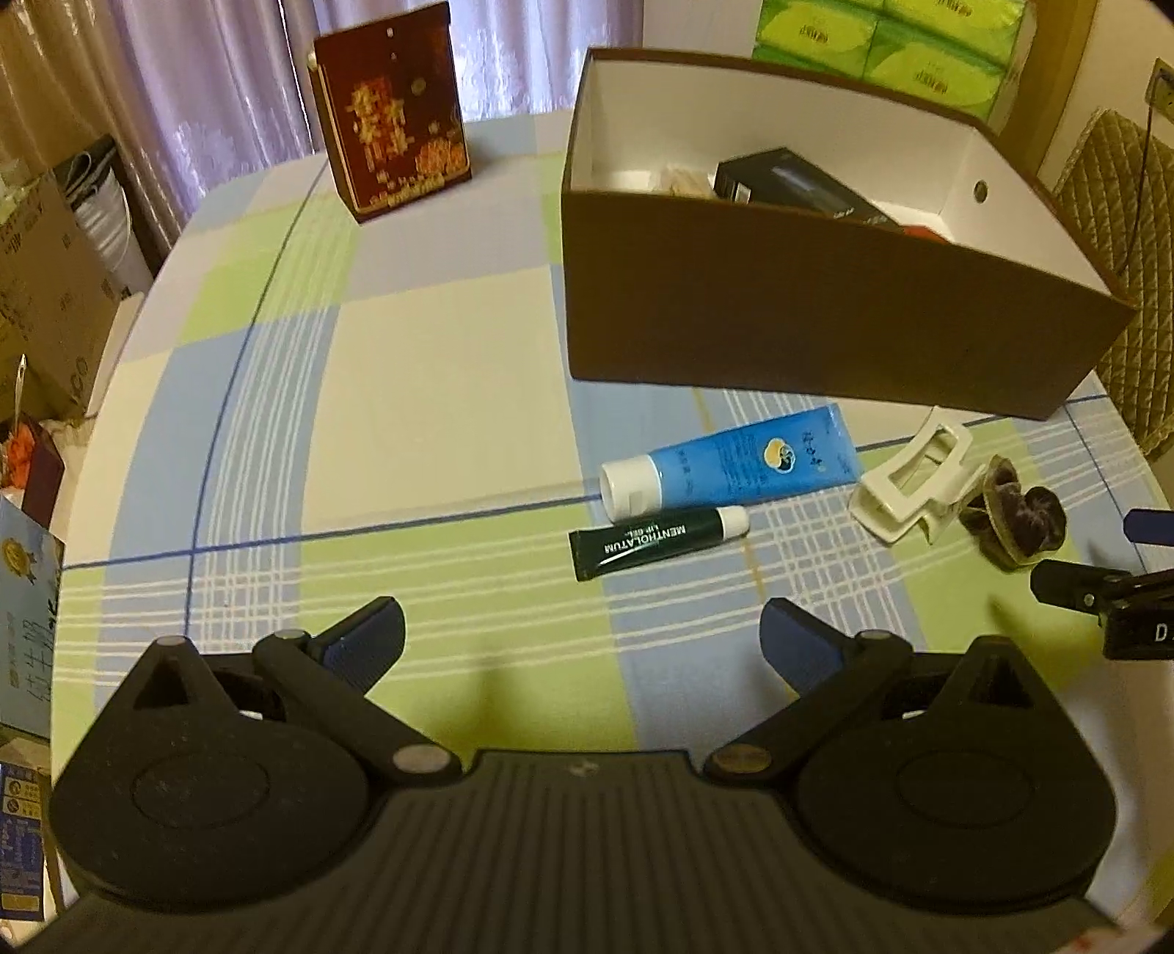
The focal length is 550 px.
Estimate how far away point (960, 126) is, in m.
0.32
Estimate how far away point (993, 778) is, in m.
0.04
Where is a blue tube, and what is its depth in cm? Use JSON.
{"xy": [805, 452], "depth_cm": 26.8}
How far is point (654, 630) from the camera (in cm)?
23.0
